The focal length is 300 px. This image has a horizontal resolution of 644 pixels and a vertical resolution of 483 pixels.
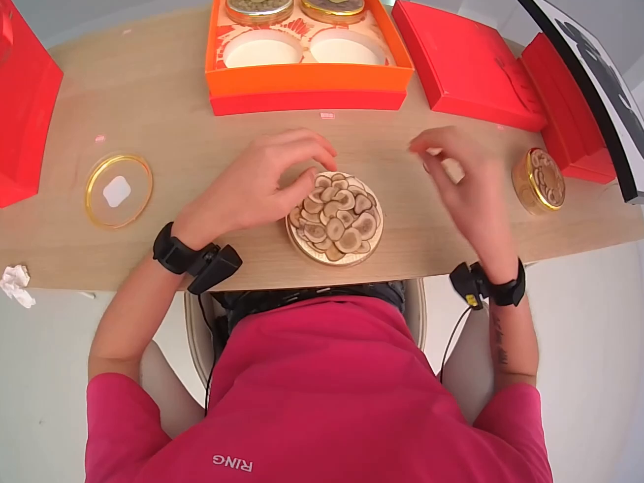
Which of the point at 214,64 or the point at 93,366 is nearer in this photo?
the point at 93,366

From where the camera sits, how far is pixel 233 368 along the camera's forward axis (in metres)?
0.372

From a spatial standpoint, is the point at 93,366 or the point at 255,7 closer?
the point at 93,366

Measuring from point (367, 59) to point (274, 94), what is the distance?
16.9 centimetres

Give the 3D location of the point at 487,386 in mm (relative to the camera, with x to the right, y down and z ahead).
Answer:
(264, 218, 377)

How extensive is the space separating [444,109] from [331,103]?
19.6 centimetres

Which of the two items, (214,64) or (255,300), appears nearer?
(214,64)

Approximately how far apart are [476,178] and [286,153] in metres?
0.185

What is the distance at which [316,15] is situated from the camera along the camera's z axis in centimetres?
41.0

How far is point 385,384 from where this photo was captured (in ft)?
1.045

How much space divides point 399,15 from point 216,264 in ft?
2.004

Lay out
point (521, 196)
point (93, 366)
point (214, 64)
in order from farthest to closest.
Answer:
point (521, 196) → point (214, 64) → point (93, 366)

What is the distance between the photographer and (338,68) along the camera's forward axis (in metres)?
0.384

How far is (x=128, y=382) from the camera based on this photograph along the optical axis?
0.887 ft

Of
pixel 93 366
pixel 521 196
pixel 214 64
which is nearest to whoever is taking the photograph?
pixel 93 366

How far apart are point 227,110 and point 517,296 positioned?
45.2 cm

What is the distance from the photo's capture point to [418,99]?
1.555ft

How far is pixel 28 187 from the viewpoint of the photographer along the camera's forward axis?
30.9 cm

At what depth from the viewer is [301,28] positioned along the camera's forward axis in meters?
0.406

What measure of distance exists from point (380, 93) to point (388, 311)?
1.094 feet

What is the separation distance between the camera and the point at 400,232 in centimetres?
41.3

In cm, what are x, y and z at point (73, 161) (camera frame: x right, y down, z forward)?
(-40.9, -13.7, 36.4)

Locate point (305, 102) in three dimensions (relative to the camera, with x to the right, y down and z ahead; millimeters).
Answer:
(-19, -199, 403)
